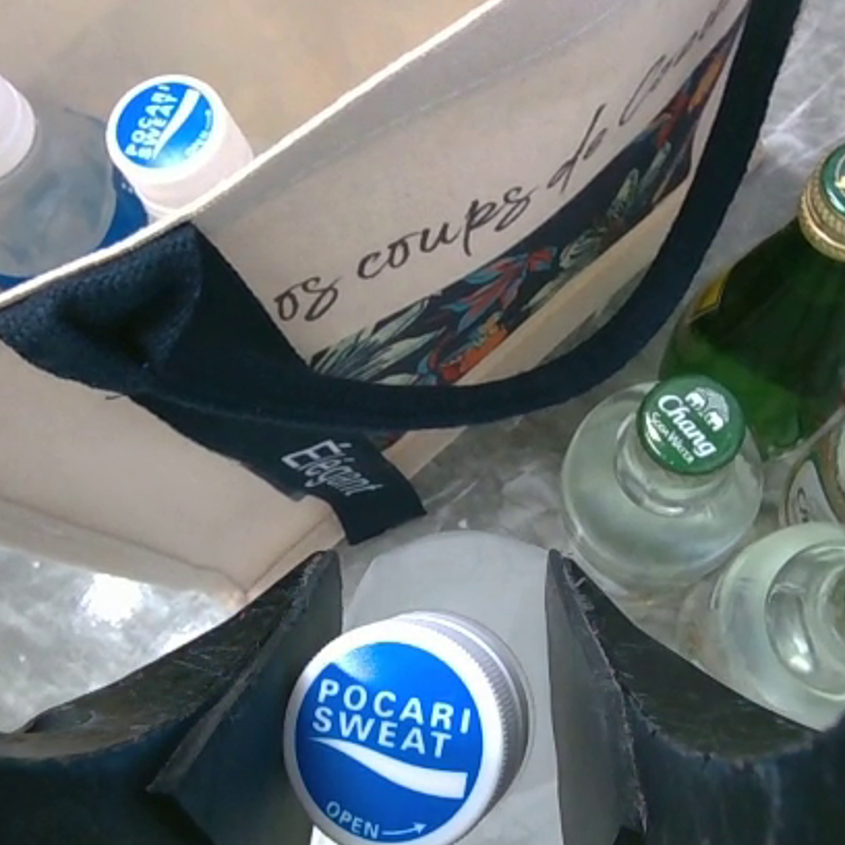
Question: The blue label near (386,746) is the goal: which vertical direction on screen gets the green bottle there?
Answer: down

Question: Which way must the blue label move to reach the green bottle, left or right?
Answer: right

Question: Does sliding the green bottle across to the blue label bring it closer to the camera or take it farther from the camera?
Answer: closer

